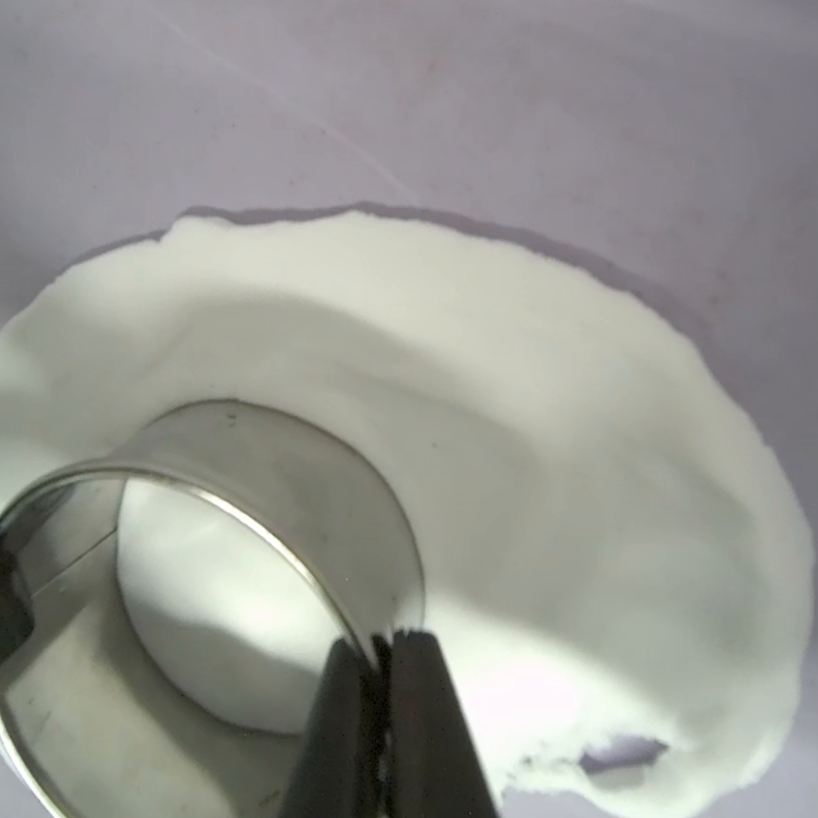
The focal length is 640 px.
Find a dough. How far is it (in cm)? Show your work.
Location: (611, 530)
Edges: (60, 277), (799, 667)
Apparent size = √((799 − 60)² + (667 − 277)²) = 836 px
Real size ≈ 14.1 cm
Depth = focal length × real size ÷ apparent size = 640 × 14.1 ÷ 836 = 10.8 cm
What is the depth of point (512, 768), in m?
0.117
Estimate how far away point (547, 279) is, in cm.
9.7
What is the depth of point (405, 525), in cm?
11.2
